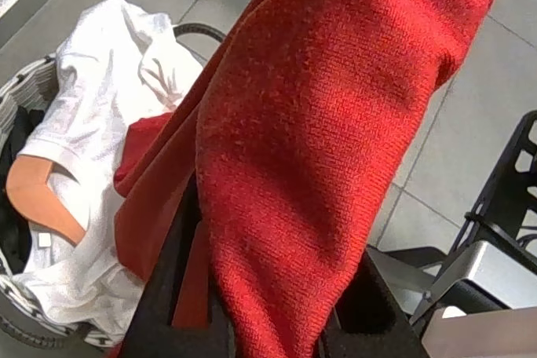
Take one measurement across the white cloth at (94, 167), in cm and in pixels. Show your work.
Actual size ~ 40.6 cm
Edge pixels: (53, 321), (138, 7)
Size in the image = sqrt((138 - 53)**2 + (321 - 7)**2) = 325 px
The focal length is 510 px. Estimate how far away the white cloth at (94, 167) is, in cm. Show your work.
Distance = focal length * actual size / size in the image = 510 * 40.6 / 325 = 63.7 cm
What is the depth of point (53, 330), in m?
0.565
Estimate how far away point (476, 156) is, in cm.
122.6
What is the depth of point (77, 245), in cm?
60.0
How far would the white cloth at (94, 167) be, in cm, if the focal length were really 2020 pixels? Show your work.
Distance = focal length * actual size / size in the image = 2020 * 40.6 / 325 = 252.3 cm
